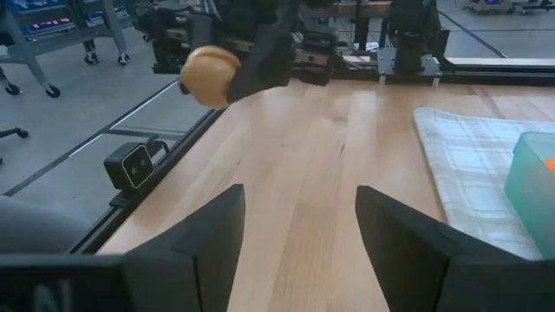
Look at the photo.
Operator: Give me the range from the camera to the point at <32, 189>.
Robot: 169.2 centimeters.
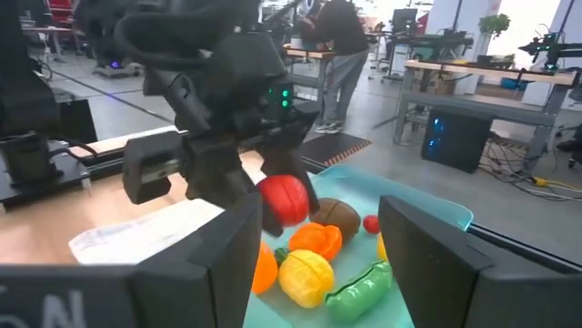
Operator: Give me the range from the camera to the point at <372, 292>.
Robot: 28.9 centimeters.
